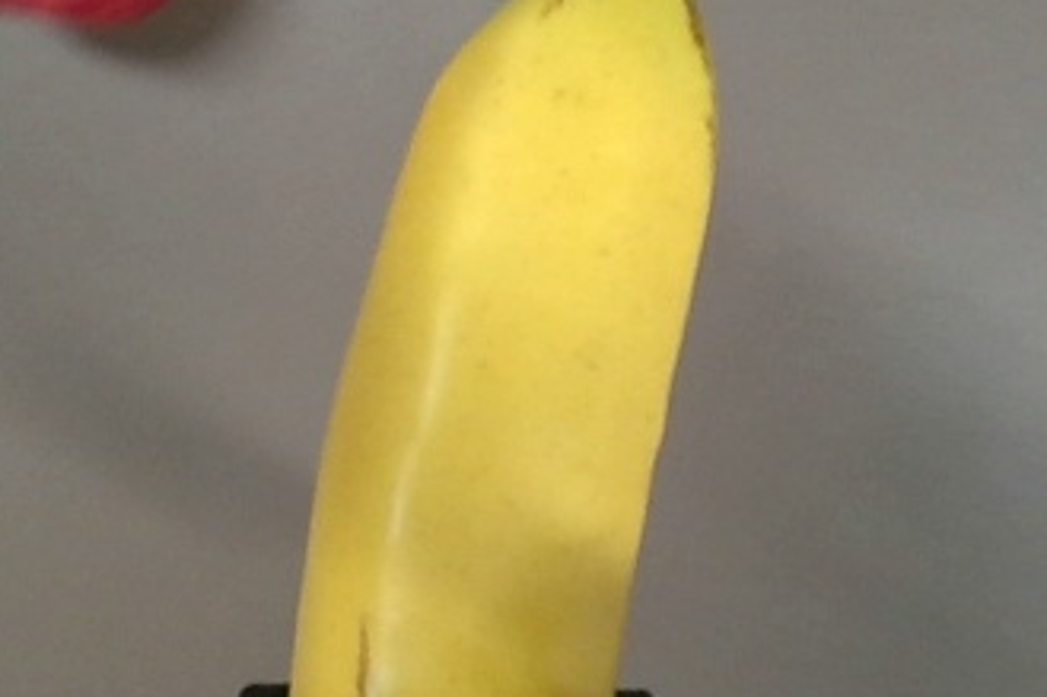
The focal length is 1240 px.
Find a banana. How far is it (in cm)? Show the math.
Position in the image: (507, 373)
Edges: (318, 487), (640, 531)
Size in the image = √((640 − 318)² + (531 − 487)²) = 325 px
Physical size ≈ 3.6 cm
Depth = focal length × physical size / size in the image = 1240 × 3.6 / 325 = 13.7 cm
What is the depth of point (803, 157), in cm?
36.4
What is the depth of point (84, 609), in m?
0.397
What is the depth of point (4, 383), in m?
0.383
